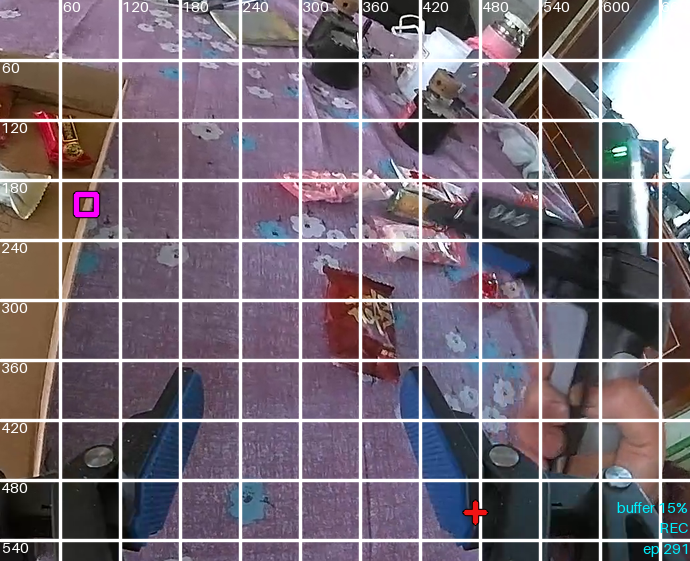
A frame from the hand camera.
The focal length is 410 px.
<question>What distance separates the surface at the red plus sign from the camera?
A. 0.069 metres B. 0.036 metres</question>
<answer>A</answer>
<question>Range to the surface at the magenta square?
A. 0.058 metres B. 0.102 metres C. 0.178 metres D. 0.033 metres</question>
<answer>C</answer>
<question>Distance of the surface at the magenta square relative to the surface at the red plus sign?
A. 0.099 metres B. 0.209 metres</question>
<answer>B</answer>
